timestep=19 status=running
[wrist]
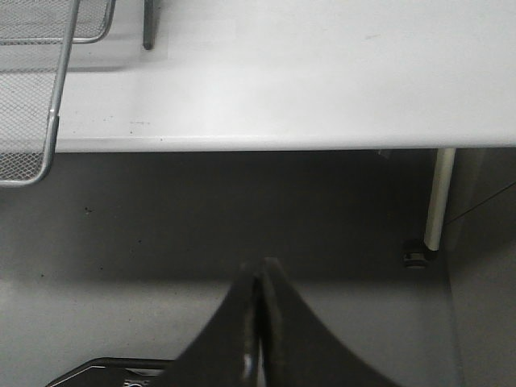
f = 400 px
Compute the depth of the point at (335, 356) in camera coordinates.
66 mm
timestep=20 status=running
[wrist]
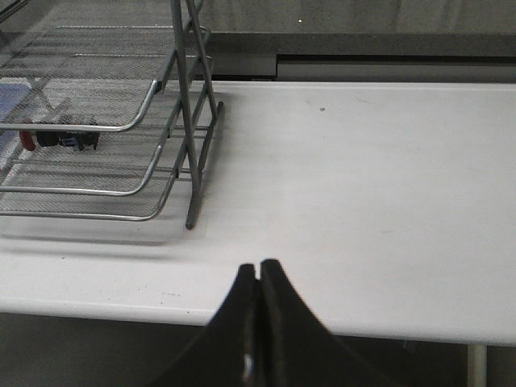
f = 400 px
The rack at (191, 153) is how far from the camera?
499 mm
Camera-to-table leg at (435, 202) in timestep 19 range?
937 mm
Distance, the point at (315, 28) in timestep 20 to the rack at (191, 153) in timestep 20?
343 mm
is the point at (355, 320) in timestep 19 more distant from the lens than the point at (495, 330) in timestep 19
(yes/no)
yes
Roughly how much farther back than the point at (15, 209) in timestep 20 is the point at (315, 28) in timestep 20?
187 mm
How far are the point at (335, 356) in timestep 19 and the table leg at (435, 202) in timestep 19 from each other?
962 mm
